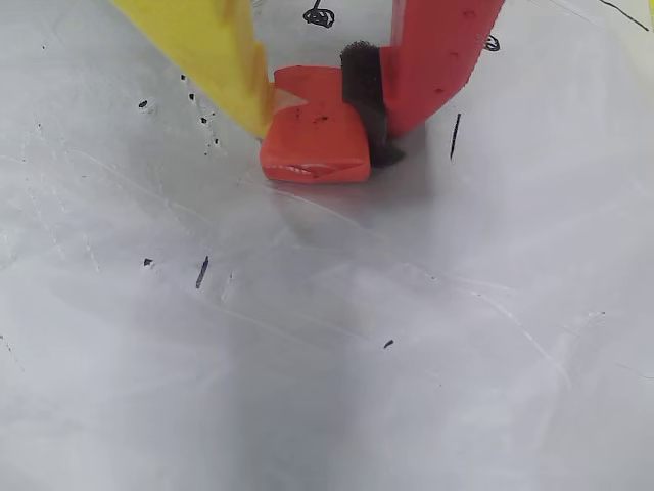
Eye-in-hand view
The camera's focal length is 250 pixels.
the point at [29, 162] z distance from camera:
11 cm
